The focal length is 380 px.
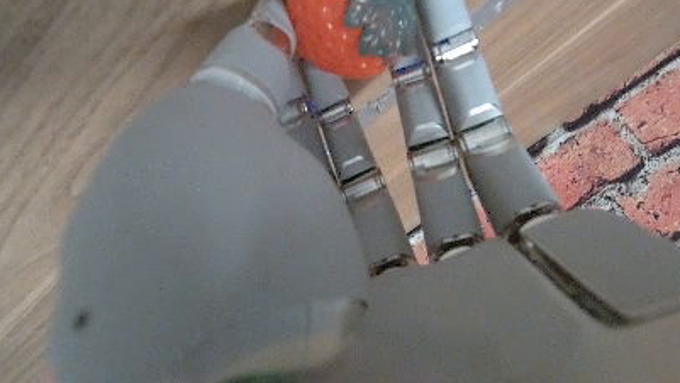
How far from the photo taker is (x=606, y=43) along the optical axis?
0.967 ft

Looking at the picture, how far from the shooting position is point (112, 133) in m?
0.149

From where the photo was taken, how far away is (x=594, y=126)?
0.393m

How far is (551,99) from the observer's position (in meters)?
0.335

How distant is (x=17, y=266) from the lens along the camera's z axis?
187 millimetres

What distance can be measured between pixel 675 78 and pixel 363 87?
0.368 m

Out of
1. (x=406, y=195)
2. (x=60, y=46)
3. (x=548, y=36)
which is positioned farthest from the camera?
(x=406, y=195)

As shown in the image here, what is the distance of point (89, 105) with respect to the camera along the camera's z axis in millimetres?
135

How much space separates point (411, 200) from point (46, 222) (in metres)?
0.286

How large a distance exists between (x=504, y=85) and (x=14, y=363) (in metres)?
0.386

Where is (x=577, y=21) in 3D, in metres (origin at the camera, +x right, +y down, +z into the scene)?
(0.157, -0.104, 0.244)

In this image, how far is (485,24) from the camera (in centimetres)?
20.2

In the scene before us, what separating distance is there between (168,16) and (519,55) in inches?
8.49

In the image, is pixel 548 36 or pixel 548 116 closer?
pixel 548 36

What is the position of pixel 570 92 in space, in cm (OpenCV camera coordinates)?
(21.1, -8.4, 34.1)

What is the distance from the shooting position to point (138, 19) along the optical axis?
118 millimetres

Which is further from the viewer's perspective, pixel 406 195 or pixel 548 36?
pixel 406 195

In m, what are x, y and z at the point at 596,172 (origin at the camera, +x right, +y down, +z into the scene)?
(0.265, -0.019, 0.389)

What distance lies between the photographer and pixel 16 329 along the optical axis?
0.232 metres

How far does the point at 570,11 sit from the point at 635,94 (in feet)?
0.722

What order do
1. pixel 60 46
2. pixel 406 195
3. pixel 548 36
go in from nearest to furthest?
pixel 60 46 < pixel 548 36 < pixel 406 195

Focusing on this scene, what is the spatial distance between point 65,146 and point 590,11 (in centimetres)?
30.1
